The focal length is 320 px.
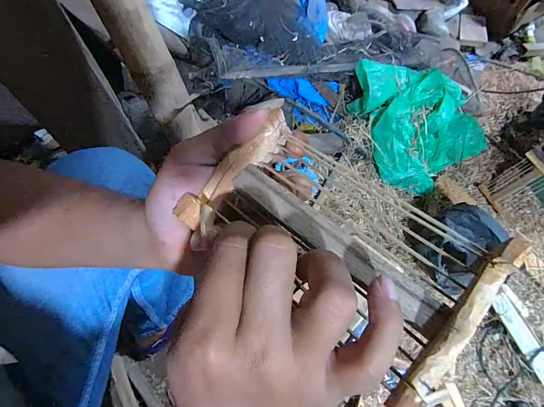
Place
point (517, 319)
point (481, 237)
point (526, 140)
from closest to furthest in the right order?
point (481, 237) < point (517, 319) < point (526, 140)

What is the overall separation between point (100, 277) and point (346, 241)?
343 millimetres

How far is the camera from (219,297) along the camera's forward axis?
139 mm

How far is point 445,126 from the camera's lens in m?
0.817

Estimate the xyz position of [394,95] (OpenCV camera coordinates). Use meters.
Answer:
(0.326, -0.285, 0.836)

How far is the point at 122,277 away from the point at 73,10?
59.5 cm

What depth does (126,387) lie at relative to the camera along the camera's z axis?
0.661 m

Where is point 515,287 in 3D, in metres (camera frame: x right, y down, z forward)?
(0.617, 0.215, 0.770)

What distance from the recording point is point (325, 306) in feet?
0.402

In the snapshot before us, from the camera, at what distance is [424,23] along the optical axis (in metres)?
1.217

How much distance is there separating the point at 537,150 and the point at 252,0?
0.788 metres

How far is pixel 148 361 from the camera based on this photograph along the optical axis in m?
0.747

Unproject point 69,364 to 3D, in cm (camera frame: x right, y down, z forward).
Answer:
(-25.9, 20.7, 41.2)

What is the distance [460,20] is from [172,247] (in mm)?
1466

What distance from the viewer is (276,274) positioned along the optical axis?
0.134m

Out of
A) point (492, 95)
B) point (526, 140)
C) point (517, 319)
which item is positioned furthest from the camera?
point (492, 95)

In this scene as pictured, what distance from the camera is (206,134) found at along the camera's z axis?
201 mm

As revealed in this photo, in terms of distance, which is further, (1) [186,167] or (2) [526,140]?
(2) [526,140]

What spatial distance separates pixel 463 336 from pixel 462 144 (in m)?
0.874

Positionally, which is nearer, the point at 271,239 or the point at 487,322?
the point at 271,239

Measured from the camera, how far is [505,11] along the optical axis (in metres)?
1.212

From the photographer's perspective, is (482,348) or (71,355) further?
(482,348)

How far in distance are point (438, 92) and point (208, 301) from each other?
2.989 ft
